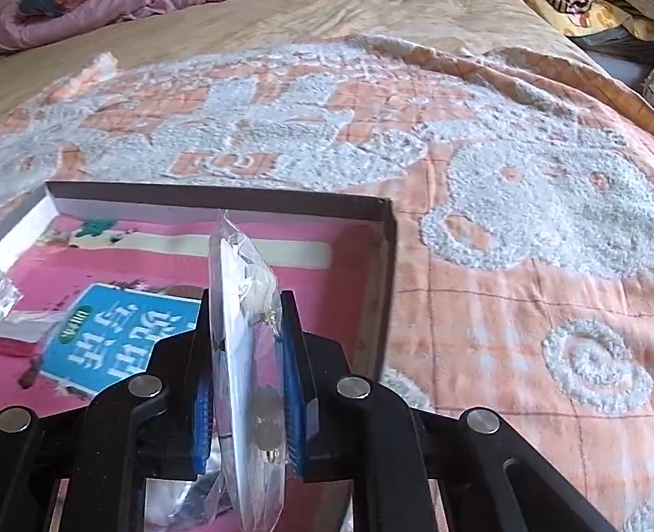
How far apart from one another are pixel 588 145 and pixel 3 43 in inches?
70.82

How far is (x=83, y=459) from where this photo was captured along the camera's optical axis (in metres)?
0.058

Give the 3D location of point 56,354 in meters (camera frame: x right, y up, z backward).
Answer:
(-0.167, -0.063, -0.228)

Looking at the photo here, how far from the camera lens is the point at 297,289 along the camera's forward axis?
273mm

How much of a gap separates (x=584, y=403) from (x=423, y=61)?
0.524 metres

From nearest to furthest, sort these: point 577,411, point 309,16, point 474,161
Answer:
1. point 577,411
2. point 474,161
3. point 309,16

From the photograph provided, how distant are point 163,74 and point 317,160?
0.412m

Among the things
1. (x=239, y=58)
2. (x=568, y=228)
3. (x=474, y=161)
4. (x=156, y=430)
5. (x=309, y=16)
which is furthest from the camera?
(x=309, y=16)

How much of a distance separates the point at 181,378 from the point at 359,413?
0.037m

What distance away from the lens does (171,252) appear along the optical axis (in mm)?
301

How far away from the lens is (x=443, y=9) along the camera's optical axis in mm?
866

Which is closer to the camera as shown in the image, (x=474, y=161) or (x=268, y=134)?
(x=474, y=161)

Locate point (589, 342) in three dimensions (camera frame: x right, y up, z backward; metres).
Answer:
(0.159, -0.051, -0.219)

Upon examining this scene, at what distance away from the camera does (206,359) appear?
0.295ft

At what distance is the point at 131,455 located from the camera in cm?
6.3

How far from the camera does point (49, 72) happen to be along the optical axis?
2.691 feet

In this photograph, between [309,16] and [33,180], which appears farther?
[309,16]

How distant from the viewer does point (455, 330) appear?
24.0 cm

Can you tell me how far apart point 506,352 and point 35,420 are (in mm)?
223

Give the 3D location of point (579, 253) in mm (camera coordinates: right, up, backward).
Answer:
(188, 1, -276)

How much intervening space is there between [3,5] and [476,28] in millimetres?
1690

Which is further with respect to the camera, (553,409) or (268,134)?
(268,134)

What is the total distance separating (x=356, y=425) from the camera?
79 mm
